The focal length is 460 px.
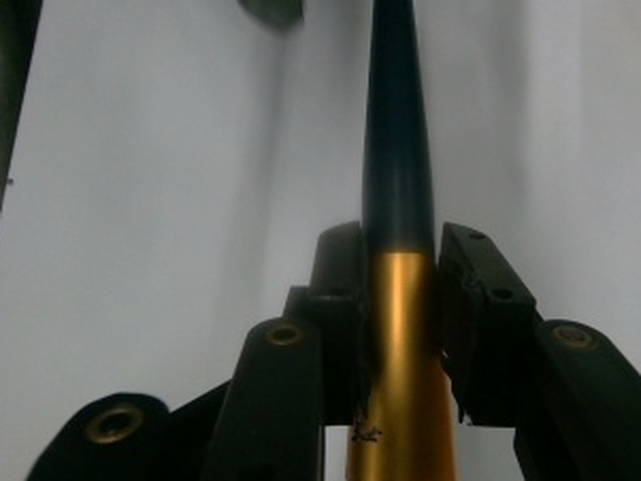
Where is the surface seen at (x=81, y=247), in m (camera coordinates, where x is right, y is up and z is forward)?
(-0.097, -0.003, 0.196)

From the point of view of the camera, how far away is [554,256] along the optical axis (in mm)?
208

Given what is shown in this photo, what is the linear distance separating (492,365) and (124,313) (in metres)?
0.163

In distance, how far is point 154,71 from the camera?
0.209m

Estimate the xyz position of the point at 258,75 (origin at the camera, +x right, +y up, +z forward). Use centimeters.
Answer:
(-2.7, 7.5, 21.2)

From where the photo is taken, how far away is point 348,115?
0.693 ft

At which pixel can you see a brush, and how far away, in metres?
(399, 201), 0.087 metres

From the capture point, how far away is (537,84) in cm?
22.0

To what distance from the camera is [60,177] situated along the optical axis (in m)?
0.200

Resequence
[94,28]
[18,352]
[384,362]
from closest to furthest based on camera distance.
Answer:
[384,362] < [18,352] < [94,28]

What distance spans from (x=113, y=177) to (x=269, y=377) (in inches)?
6.64

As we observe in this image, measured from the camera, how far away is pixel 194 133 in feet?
0.676

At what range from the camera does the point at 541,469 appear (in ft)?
0.203

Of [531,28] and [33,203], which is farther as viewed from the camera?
[531,28]

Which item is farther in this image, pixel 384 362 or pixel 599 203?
pixel 599 203

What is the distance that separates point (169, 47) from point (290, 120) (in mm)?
63

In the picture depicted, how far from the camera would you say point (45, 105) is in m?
0.204

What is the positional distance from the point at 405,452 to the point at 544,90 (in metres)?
0.204
